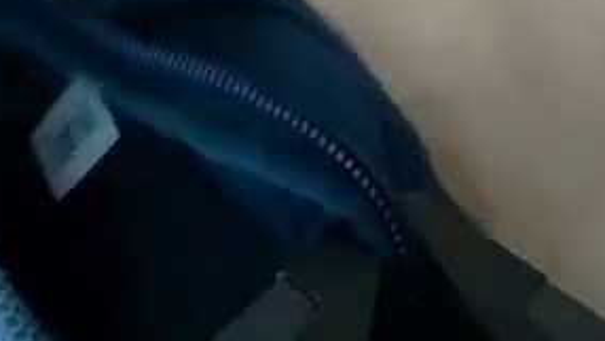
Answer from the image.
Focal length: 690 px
Depth-wise, of the point at (597,261) and the point at (466,62), the nearer is the point at (597,261).
As far as I can tell, the point at (49,90) is 16.7 cm from the camera.
Of the point at (538,246) and the point at (402,13), the one with the larger depth is the point at (402,13).
The distance separating the point at (538,246) and the point at (597,261) is roughly 1.3 cm.
The point at (510,20) sits 16.6 cm from the camera.
The point at (362,20) lies at roughly 18.8 cm from the camera.
